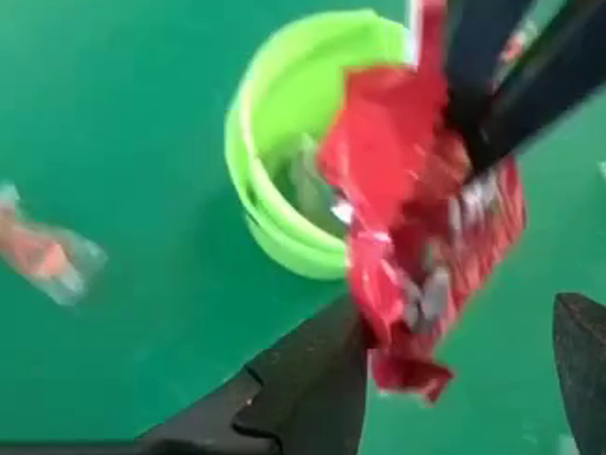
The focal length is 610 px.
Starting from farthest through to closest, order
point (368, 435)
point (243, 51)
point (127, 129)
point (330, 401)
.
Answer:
1. point (243, 51)
2. point (127, 129)
3. point (368, 435)
4. point (330, 401)

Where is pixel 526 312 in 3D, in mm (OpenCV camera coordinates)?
(171, 65, 443)

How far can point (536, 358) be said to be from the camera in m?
0.432

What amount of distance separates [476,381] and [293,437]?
0.384 meters

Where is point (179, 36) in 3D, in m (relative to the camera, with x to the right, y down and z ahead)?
(-0.085, -0.137, 0.448)

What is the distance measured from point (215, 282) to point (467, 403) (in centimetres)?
18.9

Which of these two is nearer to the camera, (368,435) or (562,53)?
(562,53)

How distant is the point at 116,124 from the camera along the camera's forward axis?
1.363 feet

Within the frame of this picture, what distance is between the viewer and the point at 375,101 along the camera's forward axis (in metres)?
0.087

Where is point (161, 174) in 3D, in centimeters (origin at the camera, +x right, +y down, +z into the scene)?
(-8.9, -3.5, 41.1)

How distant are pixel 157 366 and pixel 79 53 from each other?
21.3 cm

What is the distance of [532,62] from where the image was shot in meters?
0.087

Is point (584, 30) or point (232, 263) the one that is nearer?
point (584, 30)

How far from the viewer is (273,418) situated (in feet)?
0.211

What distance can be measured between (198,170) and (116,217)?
5.9 centimetres

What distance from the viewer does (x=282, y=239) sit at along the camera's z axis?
323mm

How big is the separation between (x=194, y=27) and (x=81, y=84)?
0.090 m

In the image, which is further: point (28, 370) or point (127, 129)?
point (127, 129)

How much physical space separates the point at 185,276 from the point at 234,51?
172 millimetres

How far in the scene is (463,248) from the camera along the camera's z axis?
101mm

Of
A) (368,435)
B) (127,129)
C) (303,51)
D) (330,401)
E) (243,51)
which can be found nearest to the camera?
(330,401)

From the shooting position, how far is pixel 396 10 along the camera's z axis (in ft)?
1.657

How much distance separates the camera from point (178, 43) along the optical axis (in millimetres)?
445
